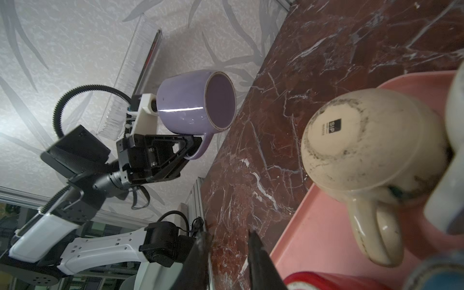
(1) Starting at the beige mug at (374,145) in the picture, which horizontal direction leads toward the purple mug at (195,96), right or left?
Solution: Left.
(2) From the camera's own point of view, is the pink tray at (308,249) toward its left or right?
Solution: Right.
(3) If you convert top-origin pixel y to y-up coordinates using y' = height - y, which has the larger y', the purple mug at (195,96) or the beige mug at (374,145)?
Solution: The purple mug.
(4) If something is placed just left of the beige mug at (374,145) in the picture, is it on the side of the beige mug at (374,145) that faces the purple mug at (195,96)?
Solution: Yes.
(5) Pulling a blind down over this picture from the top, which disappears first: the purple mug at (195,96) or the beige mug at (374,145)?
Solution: The purple mug.
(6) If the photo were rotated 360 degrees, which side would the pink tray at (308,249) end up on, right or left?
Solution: Right.
